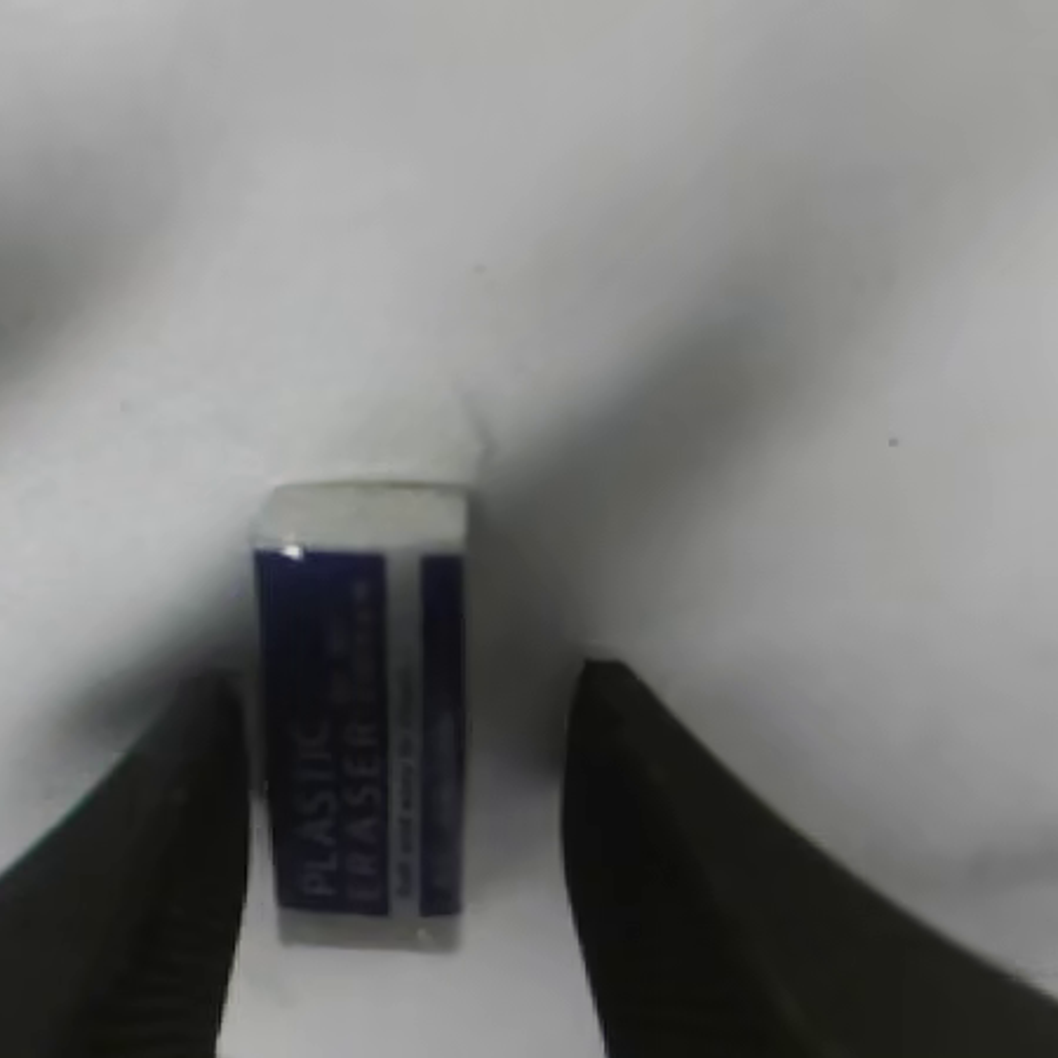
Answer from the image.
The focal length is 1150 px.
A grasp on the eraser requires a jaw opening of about 2.0cm.
